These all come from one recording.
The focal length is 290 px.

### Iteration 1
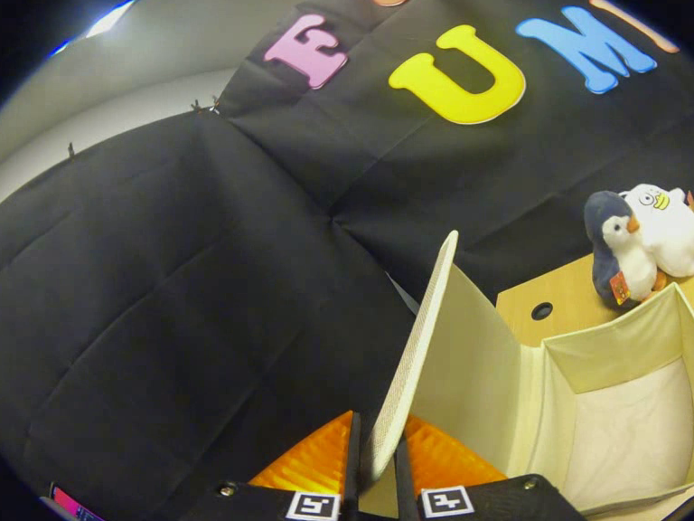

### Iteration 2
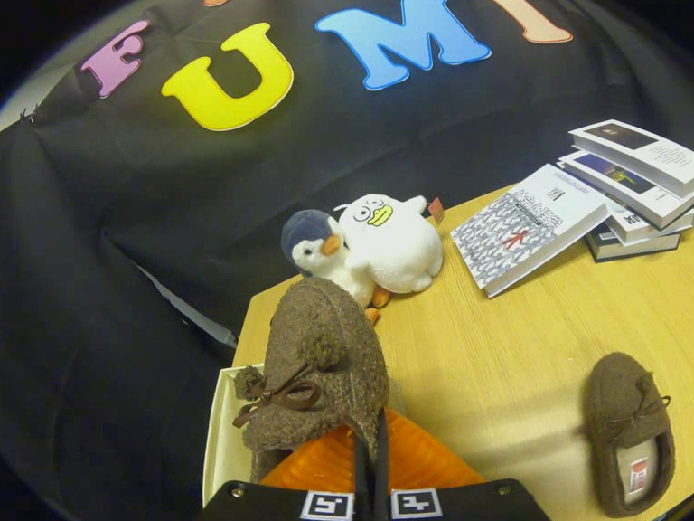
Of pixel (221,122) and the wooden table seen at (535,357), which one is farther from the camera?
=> pixel (221,122)
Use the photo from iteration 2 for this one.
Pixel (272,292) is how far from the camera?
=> 29.5 in
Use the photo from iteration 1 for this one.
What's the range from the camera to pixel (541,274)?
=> 26.1 in
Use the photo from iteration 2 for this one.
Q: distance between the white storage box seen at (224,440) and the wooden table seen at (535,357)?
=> 15.5 in
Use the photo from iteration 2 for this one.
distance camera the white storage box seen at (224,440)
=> 9.5 in
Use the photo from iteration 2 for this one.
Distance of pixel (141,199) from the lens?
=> 24.4 in
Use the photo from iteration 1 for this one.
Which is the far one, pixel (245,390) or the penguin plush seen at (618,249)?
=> pixel (245,390)
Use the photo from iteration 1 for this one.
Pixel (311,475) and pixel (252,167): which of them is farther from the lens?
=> pixel (252,167)
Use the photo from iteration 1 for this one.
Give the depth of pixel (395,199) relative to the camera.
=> 30.1 in
